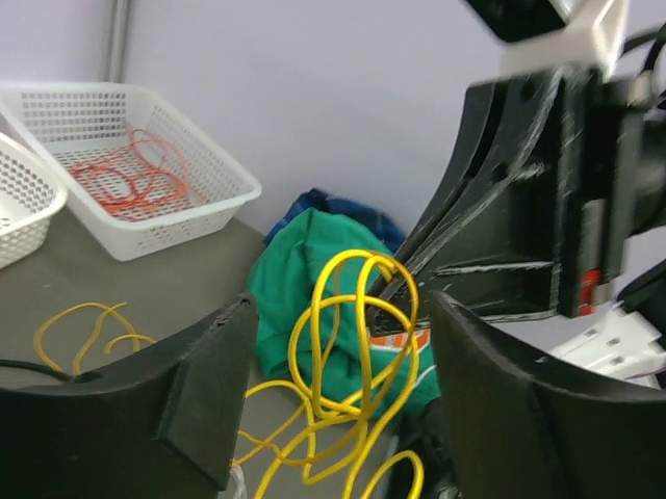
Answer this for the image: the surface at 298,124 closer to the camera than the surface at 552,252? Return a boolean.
False
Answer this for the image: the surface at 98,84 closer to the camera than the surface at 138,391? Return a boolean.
False
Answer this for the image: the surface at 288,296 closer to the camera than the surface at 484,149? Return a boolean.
False
